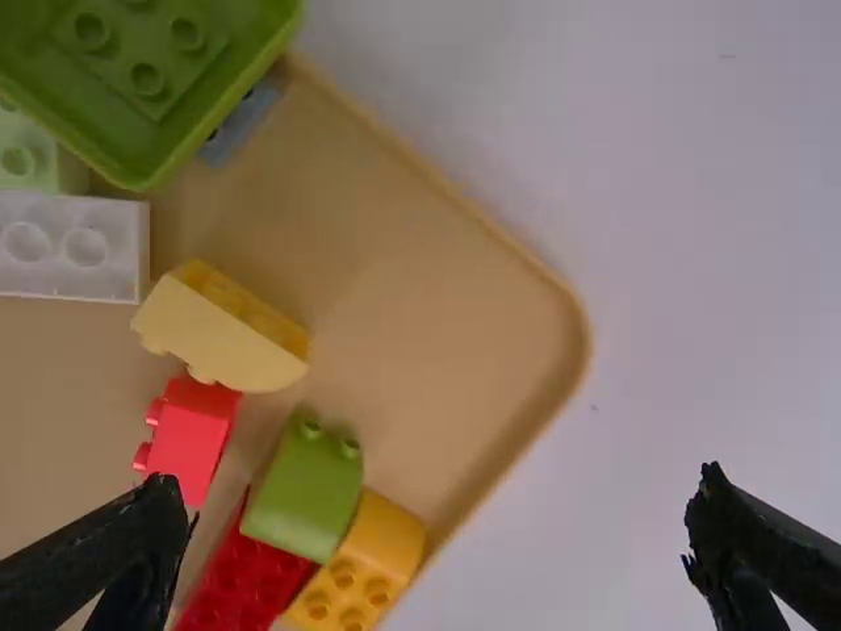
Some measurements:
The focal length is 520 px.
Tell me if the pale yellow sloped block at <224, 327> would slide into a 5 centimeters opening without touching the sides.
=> Yes.
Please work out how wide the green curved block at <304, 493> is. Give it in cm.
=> Just about 3.4 centimeters.
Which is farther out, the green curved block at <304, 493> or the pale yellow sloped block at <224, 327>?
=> The green curved block lies farther out.
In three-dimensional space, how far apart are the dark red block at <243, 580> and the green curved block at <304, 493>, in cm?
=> Around 4.5 centimeters, point to point.
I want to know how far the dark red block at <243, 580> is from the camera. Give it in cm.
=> Looks like 18.7 centimeters.
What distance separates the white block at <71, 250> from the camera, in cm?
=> Depth: 15.7 centimeters.
